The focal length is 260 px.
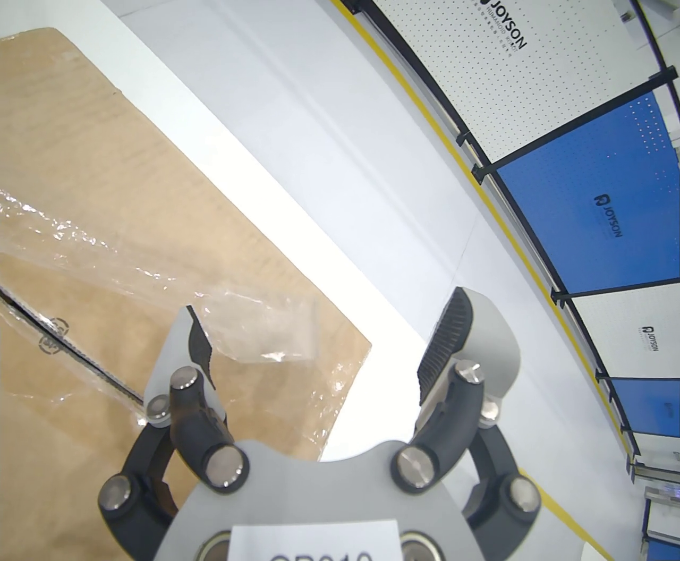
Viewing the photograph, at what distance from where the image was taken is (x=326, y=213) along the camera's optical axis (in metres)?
1.14

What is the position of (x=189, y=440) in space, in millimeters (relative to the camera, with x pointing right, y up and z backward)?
(-38, -40, -66)

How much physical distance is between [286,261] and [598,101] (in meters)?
2.19

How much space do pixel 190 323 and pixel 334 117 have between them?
145.5cm

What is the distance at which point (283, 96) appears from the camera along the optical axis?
3.683 feet

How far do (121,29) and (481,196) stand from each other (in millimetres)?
2202

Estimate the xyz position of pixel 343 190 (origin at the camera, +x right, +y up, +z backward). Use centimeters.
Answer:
(4.2, 44.4, -121.7)

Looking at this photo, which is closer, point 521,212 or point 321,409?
point 321,409

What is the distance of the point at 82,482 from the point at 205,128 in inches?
14.89

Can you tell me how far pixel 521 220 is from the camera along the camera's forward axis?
2087 mm

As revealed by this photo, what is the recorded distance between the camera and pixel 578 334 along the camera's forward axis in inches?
98.34

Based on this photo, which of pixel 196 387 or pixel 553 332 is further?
pixel 553 332

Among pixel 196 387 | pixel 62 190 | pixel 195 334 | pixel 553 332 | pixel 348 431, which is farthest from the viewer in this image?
pixel 553 332

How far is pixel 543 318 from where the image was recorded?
2.15 metres

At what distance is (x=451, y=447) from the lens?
6.3cm

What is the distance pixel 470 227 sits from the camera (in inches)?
70.19

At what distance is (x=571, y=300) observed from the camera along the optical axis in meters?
2.34

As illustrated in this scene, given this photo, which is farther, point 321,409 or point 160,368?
point 321,409

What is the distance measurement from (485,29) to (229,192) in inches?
78.98

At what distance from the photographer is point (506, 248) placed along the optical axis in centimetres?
200.2

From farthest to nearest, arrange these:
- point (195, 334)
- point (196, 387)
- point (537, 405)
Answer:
point (537, 405)
point (195, 334)
point (196, 387)

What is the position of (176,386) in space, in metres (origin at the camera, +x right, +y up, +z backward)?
(-0.050, -0.032, -0.080)
